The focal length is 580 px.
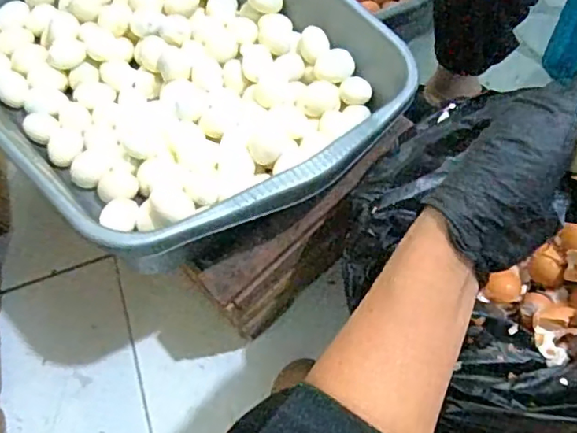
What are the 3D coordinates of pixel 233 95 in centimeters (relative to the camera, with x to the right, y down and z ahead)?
(-7.1, -15.8, 75.3)

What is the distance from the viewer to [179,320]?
2.720ft

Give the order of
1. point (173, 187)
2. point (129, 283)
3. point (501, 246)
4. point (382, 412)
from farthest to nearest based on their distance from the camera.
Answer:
point (129, 283) → point (173, 187) → point (501, 246) → point (382, 412)

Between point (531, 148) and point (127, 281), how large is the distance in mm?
681

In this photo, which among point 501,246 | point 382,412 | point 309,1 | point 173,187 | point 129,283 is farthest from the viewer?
point 129,283

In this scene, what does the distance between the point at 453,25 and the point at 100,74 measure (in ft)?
1.550

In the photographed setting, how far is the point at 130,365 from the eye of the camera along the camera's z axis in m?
0.815

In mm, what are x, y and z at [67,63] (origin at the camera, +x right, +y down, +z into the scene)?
(-294, -205, 777)

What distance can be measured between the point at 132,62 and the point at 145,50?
0.032 metres

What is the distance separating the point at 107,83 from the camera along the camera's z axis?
78.1 centimetres

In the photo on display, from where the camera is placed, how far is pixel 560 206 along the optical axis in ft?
1.043

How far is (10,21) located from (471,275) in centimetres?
77.1

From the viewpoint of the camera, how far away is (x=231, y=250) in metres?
0.648

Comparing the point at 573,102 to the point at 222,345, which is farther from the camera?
the point at 222,345

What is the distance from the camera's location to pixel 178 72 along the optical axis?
0.765 metres

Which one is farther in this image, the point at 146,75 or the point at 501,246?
the point at 146,75

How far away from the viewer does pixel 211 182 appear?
680 mm

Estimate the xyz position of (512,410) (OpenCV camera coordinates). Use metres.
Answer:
(0.187, 0.160, 0.487)

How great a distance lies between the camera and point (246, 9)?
81.7 cm

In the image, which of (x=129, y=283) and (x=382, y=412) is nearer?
(x=382, y=412)

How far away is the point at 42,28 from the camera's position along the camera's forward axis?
82.7 cm

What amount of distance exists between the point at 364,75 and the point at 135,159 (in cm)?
31.1

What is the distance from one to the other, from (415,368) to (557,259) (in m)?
0.339
